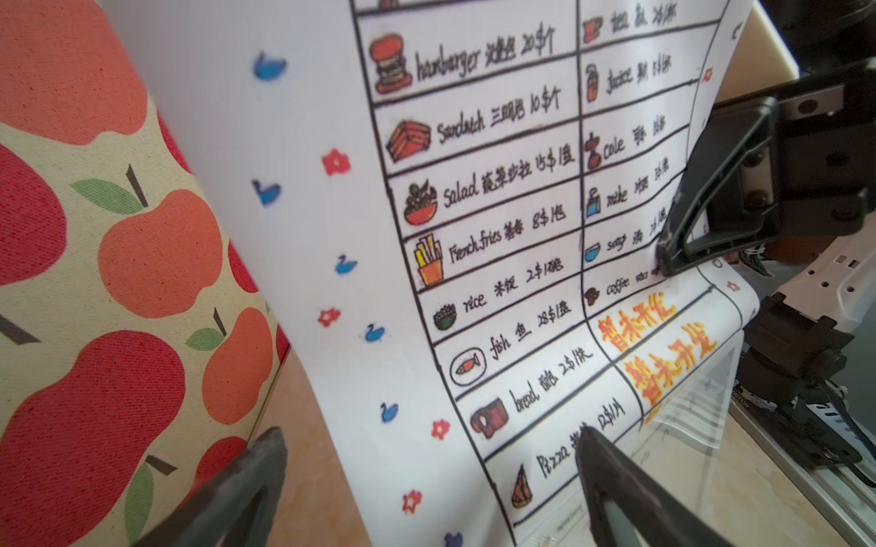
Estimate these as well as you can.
[request] Can you tell me the distance from the gripper's fingers to the menu @ (x=436, y=158) (centimetres)? No need to be exact.
[reply] 8
